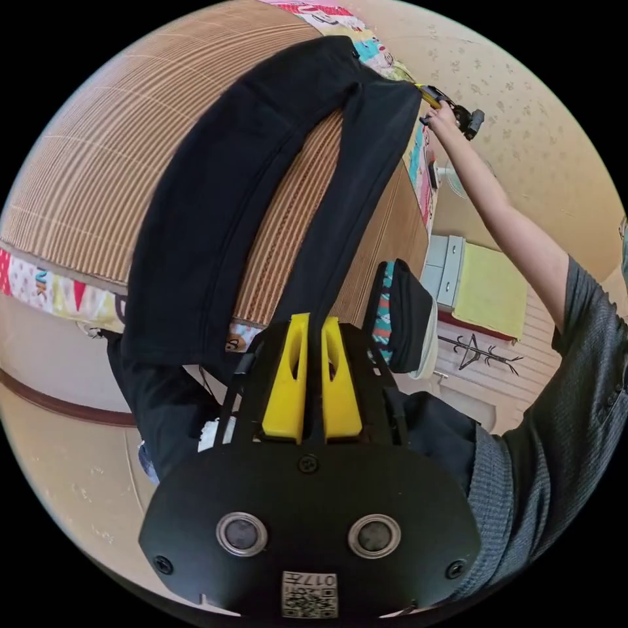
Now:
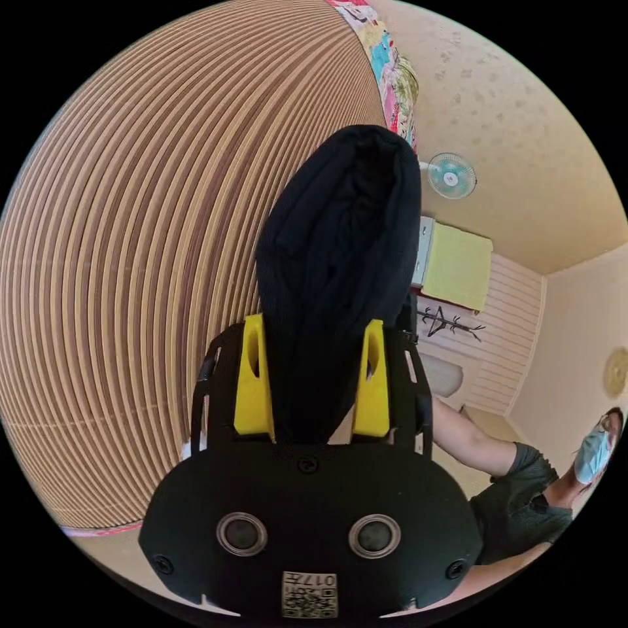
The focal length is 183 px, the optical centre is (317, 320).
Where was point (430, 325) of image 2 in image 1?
[462, 356]
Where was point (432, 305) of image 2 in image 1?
[465, 333]
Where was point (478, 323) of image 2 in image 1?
[515, 355]
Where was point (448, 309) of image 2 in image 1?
[483, 338]
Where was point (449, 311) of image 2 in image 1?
[484, 341]
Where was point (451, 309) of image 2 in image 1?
[486, 339]
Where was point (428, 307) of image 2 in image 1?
[461, 335]
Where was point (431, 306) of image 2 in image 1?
[464, 334]
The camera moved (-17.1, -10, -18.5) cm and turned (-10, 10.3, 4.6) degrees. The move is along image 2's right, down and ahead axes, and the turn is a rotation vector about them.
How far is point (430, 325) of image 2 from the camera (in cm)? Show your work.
Match in image 1: (462, 356)
Lens distortion: too large to triangulate
Depth by eye ≈ 236.5 cm
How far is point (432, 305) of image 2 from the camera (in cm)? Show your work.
Match in image 1: (465, 333)
Lens distortion: too large to triangulate
Depth by eye ≈ 225.2 cm
